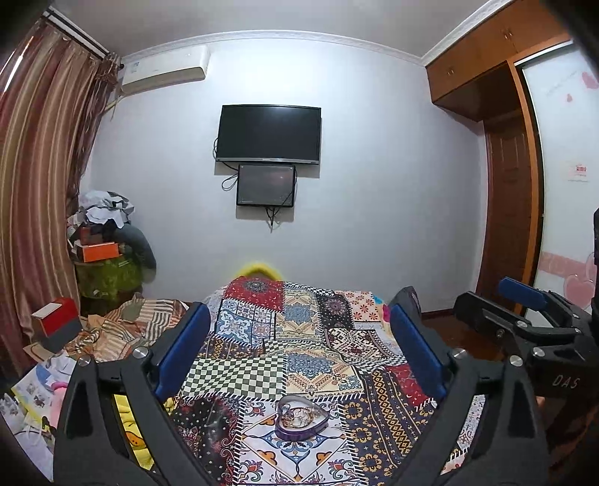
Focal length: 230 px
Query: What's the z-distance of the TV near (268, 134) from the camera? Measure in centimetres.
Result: about 144.8 cm
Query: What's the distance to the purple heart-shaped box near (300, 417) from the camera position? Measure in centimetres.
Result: about 32.9 cm
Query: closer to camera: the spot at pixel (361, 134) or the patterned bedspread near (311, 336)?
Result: the patterned bedspread near (311, 336)
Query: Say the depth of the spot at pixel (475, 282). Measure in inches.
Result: about 72.1 in
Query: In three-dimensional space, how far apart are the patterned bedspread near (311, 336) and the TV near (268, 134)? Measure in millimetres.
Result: about 1290 mm
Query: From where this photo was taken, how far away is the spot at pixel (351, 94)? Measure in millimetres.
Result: about 1513 mm
